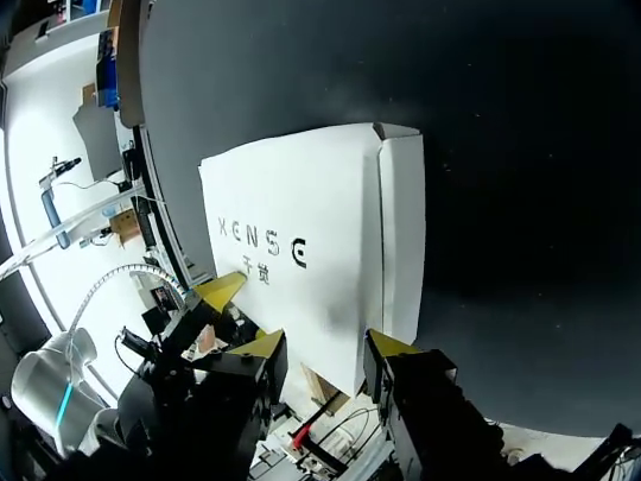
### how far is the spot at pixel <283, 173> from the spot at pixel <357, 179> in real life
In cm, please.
4.7cm or so.

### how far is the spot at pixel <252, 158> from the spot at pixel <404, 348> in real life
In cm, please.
12.9cm or so.

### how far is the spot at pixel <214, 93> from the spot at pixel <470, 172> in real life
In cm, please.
26.2cm or so.

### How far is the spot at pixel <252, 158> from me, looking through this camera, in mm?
The depth is 142mm.

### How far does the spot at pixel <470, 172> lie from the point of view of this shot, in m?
The spot at pixel <470, 172> sits about 0.099m away.

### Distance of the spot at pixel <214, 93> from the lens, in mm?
Depth: 225mm.

